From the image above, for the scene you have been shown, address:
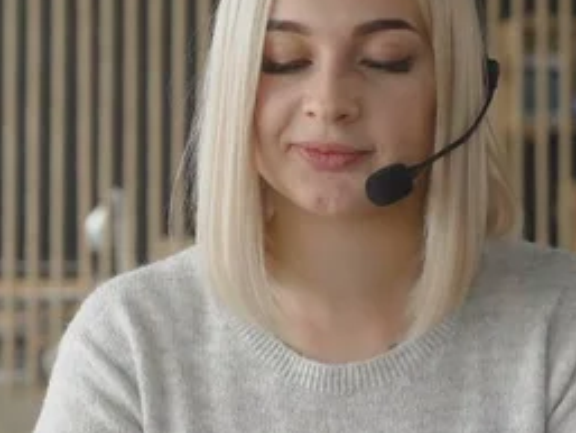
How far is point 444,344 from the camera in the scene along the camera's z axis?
1268mm

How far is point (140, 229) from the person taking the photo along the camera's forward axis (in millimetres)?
7169

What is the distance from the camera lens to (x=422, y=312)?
4.13ft

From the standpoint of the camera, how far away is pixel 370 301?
4.23ft

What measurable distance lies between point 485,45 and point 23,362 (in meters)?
4.01

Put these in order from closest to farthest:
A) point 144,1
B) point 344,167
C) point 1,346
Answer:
point 344,167
point 1,346
point 144,1

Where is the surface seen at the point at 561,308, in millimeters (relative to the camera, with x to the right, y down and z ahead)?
(198, 67, 1281)

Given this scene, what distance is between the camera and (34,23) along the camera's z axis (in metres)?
4.55

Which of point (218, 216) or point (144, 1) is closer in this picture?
point (218, 216)

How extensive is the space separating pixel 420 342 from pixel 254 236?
142 mm

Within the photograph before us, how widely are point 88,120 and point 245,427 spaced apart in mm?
3476

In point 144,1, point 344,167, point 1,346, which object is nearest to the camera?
point 344,167

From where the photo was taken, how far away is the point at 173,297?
130 centimetres

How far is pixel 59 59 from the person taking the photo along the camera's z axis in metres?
4.65

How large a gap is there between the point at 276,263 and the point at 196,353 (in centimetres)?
9

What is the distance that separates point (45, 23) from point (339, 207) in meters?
6.55

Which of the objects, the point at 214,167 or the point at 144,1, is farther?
the point at 144,1

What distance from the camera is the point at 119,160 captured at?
789 cm

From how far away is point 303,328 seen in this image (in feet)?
4.19

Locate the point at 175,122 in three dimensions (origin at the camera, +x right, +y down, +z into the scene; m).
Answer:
(-0.30, -0.26, 4.72)

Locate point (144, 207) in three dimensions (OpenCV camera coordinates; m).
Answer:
(-0.62, -0.04, 7.50)

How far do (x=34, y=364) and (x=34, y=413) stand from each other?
1006 millimetres
